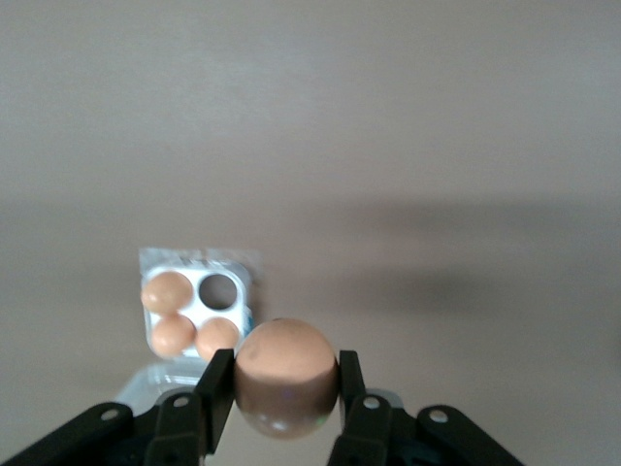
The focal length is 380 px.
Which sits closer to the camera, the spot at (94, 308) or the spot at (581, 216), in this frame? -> The spot at (581, 216)
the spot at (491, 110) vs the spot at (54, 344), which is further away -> The spot at (54, 344)
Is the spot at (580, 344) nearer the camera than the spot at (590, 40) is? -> No
